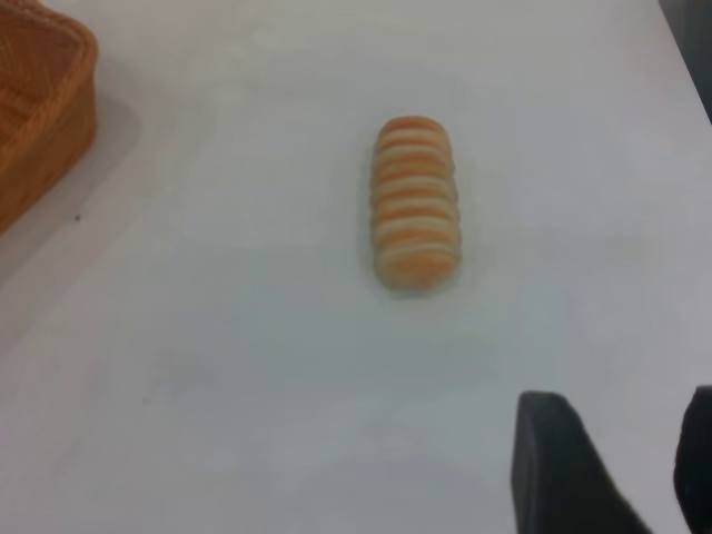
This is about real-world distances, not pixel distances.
From pixel (418,226) to pixel (249,189) it is 15.1 centimeters.
The distance from the camera to pixel (213,508) comes out to 41.1 centimeters.
Pixel (249,189) sits deeper in the scene than pixel (349,478), by 11.9 centimeters.
The picture puts pixel (307,335) at a depth of 46.6 centimeters.
Measured from the camera, pixel (447,168) is 49.3 centimeters away.
